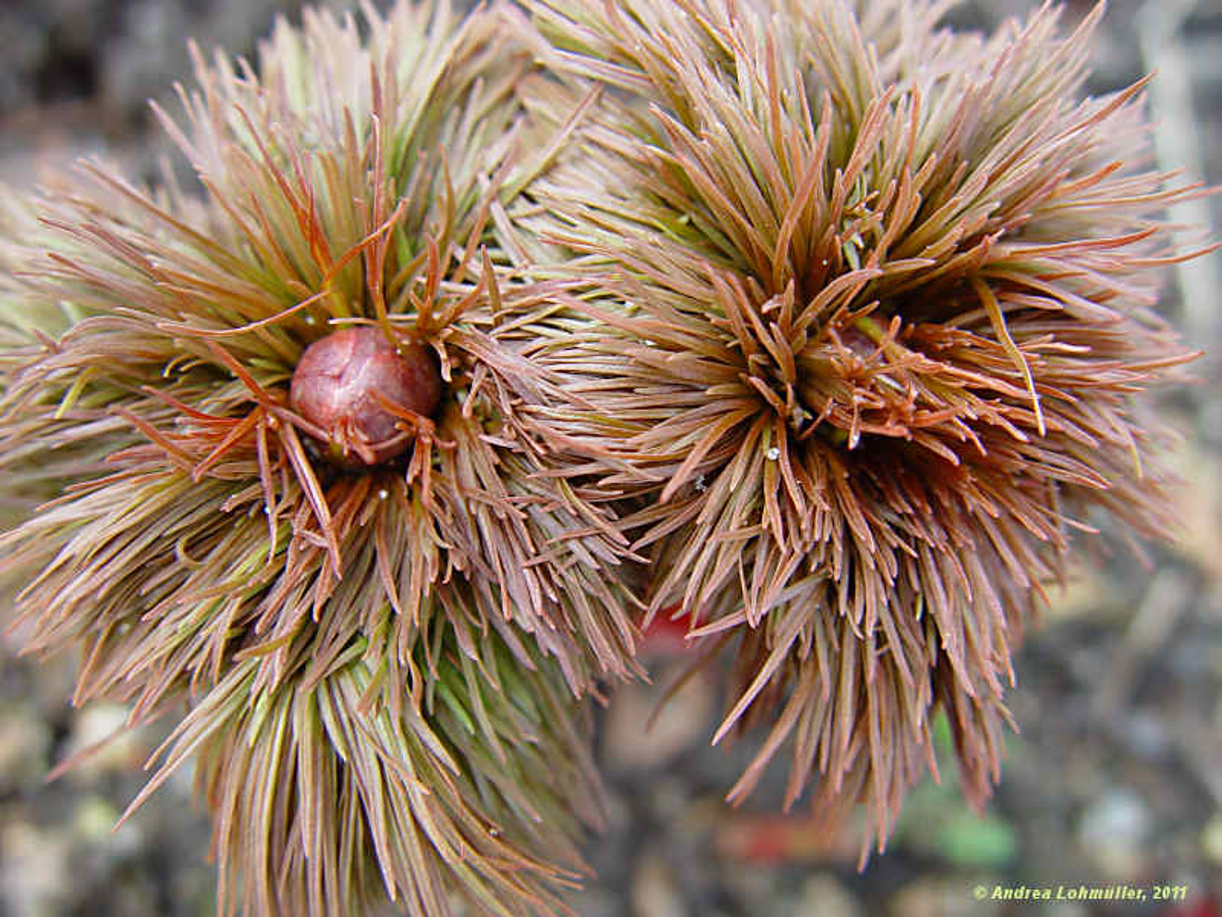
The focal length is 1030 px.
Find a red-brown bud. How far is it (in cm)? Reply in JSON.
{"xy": [364, 392], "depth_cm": 8.8}
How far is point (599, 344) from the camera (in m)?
0.08
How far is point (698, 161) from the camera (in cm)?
8.5
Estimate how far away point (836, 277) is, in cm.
8.7
